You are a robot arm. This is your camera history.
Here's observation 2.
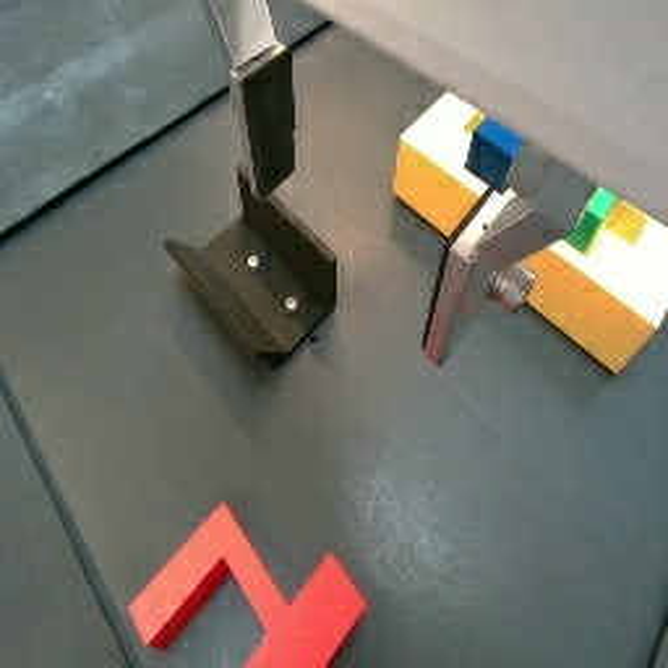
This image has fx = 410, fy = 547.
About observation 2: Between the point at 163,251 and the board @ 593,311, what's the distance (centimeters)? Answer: 37.1
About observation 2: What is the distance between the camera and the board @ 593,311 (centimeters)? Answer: 31.2
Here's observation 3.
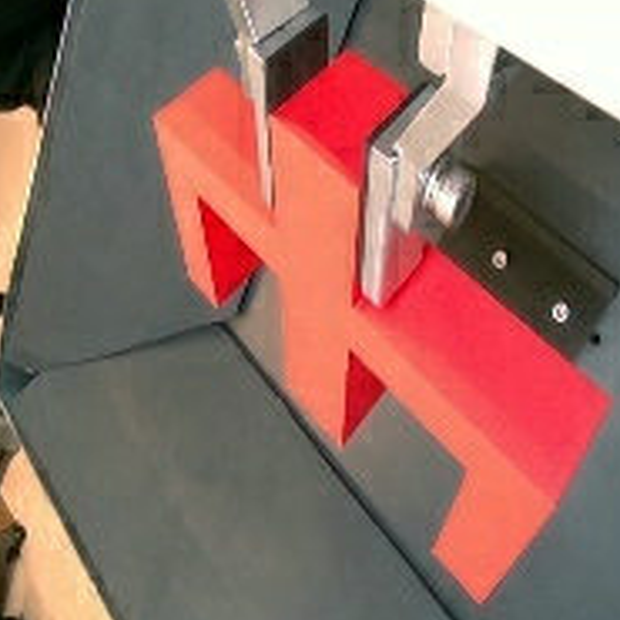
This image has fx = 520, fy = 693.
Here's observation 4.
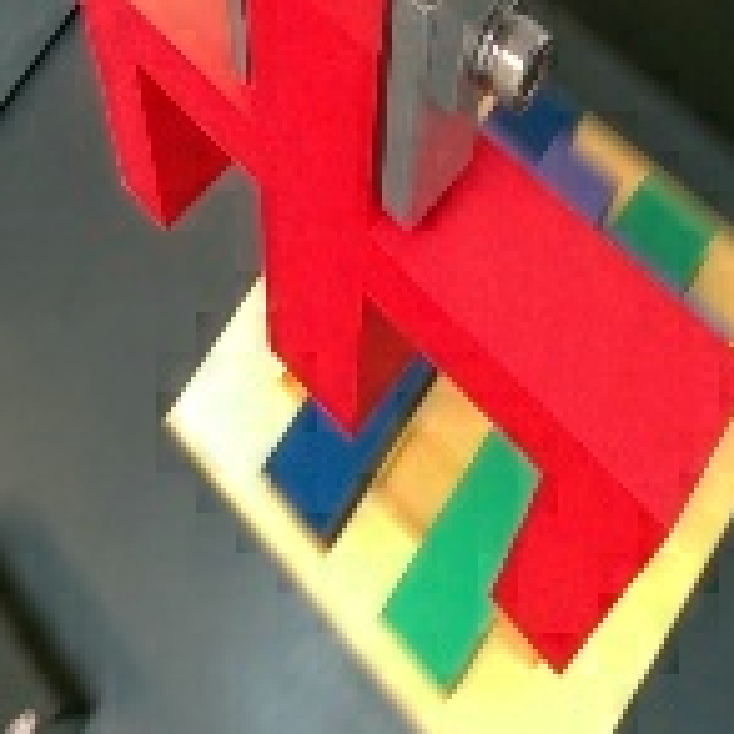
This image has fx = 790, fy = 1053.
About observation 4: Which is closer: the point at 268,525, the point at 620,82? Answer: point at 268,525
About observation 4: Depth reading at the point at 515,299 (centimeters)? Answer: 14.3
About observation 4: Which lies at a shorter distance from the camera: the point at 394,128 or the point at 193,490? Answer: point at 394,128
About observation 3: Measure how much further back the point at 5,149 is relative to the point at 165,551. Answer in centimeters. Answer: 168.7
